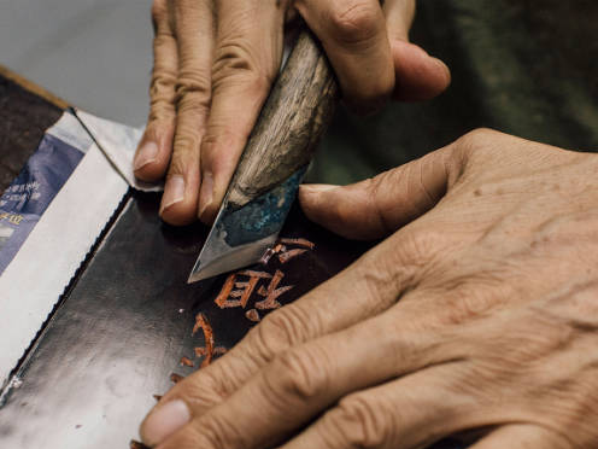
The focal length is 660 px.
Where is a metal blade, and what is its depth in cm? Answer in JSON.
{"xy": [246, 229], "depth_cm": 21.5}
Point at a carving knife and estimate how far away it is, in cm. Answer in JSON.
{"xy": [273, 163], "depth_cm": 22.2}
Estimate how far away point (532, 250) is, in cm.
18.6
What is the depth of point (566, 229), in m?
0.19
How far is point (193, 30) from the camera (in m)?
0.26
